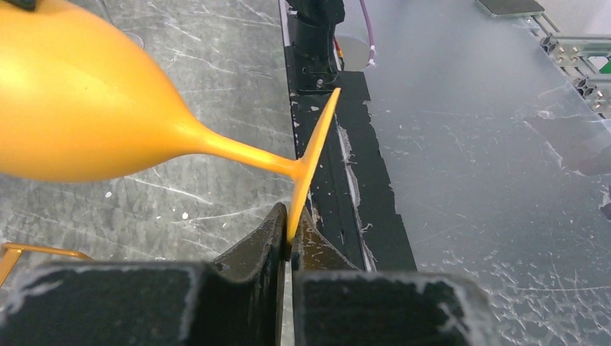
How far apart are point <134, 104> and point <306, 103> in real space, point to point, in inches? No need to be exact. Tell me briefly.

The direct distance between point <134, 104> and point <306, 103> works out to 14 inches.

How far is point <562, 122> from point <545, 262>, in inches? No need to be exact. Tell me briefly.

Between point <562, 122> and point <545, 262>, the distance is 10 inches.

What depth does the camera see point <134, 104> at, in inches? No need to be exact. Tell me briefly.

Looking through the camera, point <134, 104> is about 5 inches away.

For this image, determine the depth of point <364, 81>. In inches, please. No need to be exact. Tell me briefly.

The estimated depth of point <364, 81> from the camera is 19 inches.

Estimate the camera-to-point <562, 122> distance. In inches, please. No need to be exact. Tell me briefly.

From the lens, point <562, 122> is about 19 inches away.

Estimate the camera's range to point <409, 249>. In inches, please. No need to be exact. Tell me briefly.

The z-distance from the camera to point <409, 249> is 14 inches.

